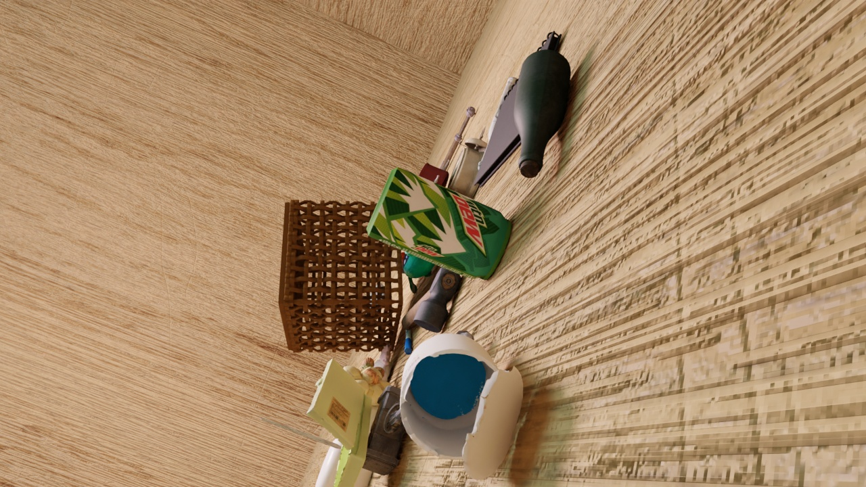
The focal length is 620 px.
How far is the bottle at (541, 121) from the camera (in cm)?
63.5
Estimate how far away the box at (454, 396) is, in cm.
42.7
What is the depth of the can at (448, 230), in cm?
68.8
